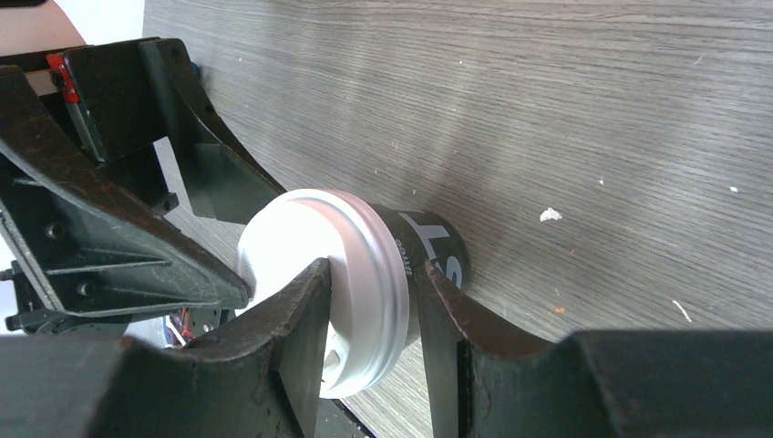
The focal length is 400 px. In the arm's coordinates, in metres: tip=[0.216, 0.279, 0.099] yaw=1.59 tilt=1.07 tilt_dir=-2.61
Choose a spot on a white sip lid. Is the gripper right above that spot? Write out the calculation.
White sip lid: pixel (314, 224)
Spot straight below the gripper: (373, 271)
Error right in the image ≈ -0.016 m
Error up in the image ≈ 0.017 m
Image right, in the arm's axes = (cos(yaw), sin(yaw)) = (cos(1.59), sin(1.59)) = (-0.019, 1.000)
Image up, in the arm's axes = (-sin(yaw), cos(yaw)) = (-1.000, -0.019)
Move = error right × image right + error up × image up = -0.016 × (-0.019, 1.000) + 0.017 × (-1.000, -0.019) = (-0.017, -0.016) m
Target = tip + move = (0.216, 0.279) + (-0.017, -0.016) = (0.199, 0.263) m
Distance to move = √((-0.017)² + (-0.016)²) = 0.023 m
Lined up (within 0.02 m)? 0.023 ≥ 0.02, so no
